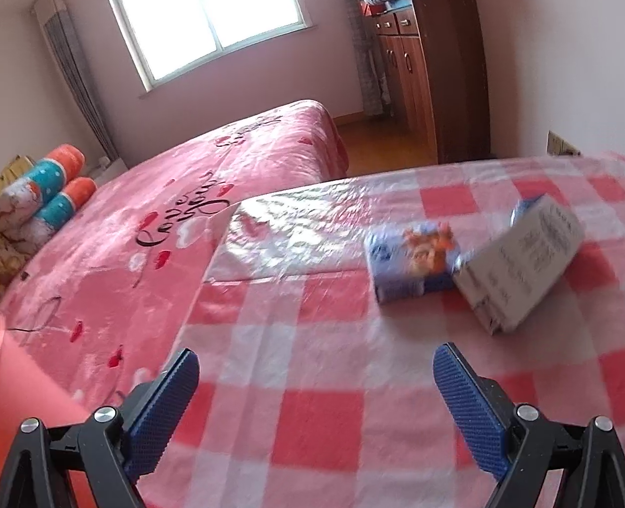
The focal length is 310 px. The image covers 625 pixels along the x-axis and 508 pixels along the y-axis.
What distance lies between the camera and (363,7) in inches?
57.93

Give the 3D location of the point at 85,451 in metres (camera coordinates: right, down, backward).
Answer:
(-0.055, 0.046, -0.047)

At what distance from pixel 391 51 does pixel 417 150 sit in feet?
2.041

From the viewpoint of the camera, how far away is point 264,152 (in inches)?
32.91

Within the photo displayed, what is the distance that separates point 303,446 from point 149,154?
112.28 inches

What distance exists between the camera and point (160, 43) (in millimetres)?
1900

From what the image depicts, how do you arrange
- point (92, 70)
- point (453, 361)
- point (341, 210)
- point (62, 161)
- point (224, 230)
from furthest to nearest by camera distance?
point (92, 70)
point (62, 161)
point (224, 230)
point (341, 210)
point (453, 361)

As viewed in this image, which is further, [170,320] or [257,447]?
[170,320]

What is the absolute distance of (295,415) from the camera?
0.181 m

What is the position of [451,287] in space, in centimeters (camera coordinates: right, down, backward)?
(10.6, 2.5, -21.5)

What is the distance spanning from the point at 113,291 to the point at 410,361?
2.044 feet

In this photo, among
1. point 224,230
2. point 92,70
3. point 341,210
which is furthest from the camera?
point 92,70

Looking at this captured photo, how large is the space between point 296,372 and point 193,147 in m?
1.373

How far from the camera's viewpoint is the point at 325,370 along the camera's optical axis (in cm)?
20.1

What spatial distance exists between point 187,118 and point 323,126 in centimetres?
167.4

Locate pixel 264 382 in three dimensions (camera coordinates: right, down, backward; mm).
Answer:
(-35, 92, -206)

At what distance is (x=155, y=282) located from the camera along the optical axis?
521mm

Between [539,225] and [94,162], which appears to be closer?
[539,225]

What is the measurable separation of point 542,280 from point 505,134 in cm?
131.0

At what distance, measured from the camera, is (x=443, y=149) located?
1325 mm

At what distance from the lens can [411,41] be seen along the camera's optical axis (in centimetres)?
111.2

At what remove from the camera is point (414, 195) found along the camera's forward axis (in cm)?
31.5

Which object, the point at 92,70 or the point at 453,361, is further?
the point at 92,70
